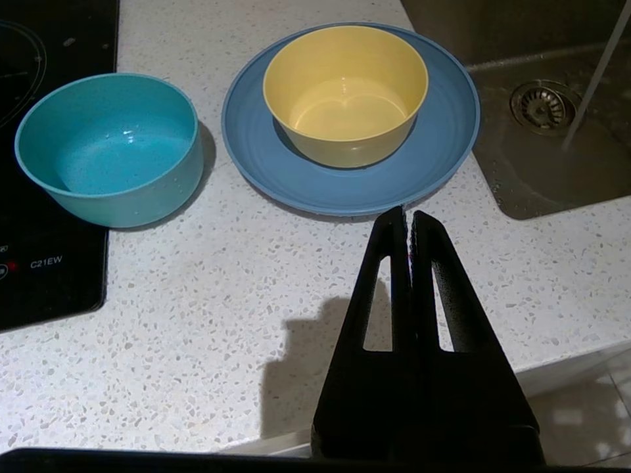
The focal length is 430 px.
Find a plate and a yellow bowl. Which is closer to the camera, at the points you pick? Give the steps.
Plate: at (327, 191), depth ~ 33.5 cm
Yellow bowl: at (345, 84), depth ~ 38.0 cm
Comparison: 33.5 < 38.0
Answer: plate
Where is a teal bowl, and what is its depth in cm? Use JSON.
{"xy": [106, 142], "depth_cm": 34.7}
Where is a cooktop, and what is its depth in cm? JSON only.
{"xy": [23, 255], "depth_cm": 30.7}
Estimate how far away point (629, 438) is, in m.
0.93
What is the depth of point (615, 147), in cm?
61.2
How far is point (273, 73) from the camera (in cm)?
34.1
